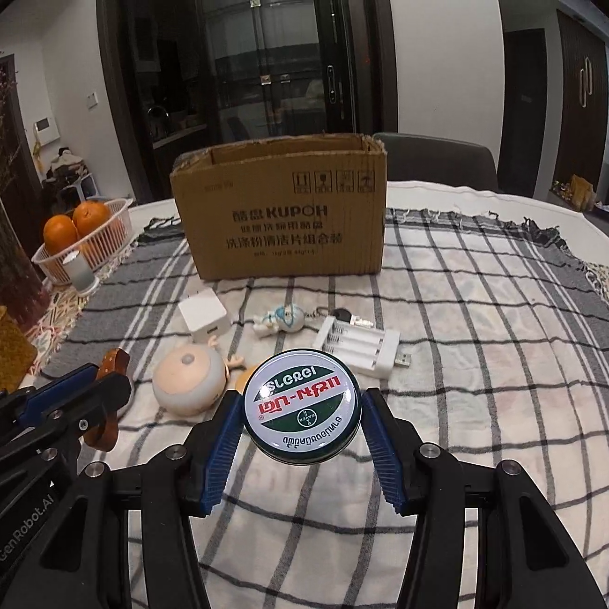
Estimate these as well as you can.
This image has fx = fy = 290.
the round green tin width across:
1.8 inches
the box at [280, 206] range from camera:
11.2 inches
